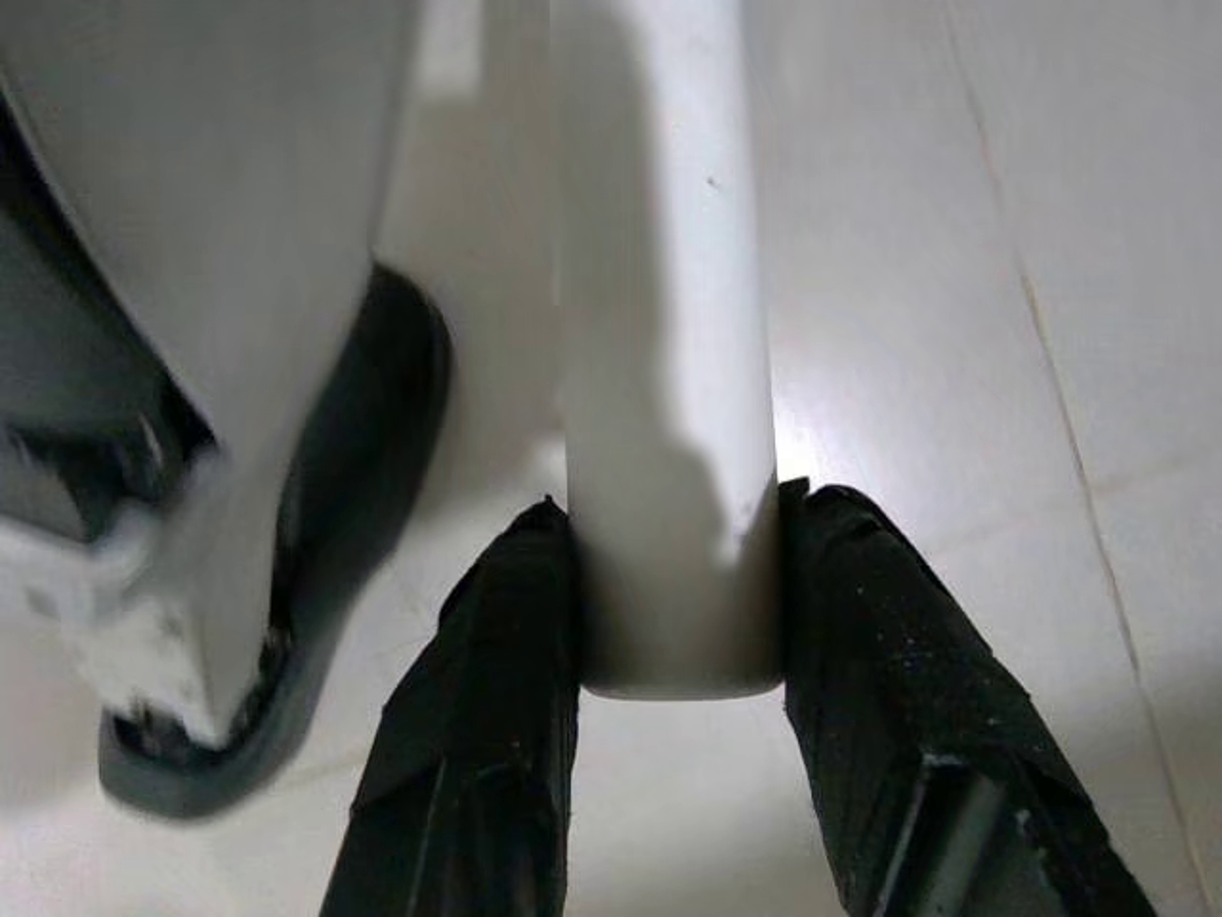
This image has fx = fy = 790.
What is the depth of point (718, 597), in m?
0.085
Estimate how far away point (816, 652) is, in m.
0.080
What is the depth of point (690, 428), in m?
0.086
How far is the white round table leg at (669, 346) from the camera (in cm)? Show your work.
Actual span ≈ 2.4 cm
Edges: (563, 353), (767, 341)
Apparent span = sqrt((767 - 563)^2 + (353 - 341)^2) = 204 px
Distance = focal length * actual span / apparent span = 790 * 2.4 / 204 = 9.3 cm
